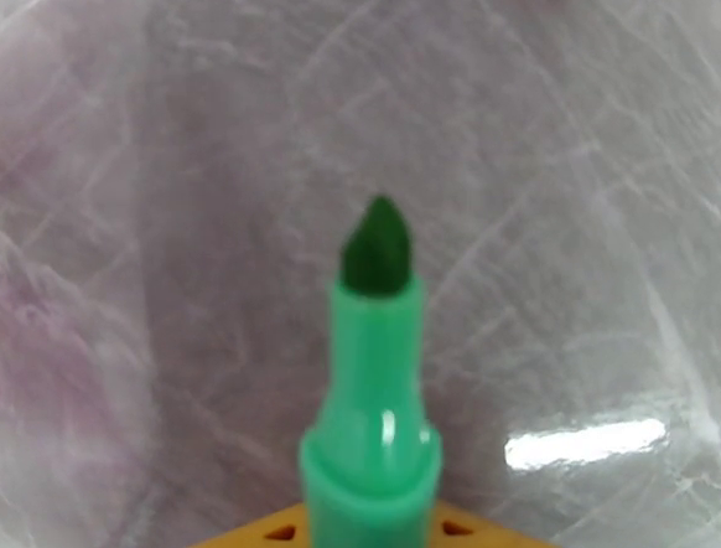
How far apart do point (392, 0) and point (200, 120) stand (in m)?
0.04

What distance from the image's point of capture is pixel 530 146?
8.5 centimetres

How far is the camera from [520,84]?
0.274 feet

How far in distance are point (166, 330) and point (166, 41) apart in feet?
0.17

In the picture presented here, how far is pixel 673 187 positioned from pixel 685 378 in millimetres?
39

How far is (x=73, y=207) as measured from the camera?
87 mm

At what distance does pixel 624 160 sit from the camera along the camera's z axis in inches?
3.33

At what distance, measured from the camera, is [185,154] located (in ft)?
0.28

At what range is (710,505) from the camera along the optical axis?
0.303ft

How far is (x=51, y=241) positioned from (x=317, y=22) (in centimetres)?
6.5

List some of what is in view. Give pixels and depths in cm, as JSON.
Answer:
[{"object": "slim green uncapped marker pen", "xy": [373, 418], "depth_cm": 5.6}]

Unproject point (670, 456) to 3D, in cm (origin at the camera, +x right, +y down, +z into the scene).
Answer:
(6.6, 4.0, 9.1)

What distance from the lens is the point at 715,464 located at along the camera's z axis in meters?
0.09

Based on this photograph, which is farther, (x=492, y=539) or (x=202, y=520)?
(x=202, y=520)

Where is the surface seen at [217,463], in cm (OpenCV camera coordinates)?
(-2.7, 3.6, 9.2)

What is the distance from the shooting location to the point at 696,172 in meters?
0.08
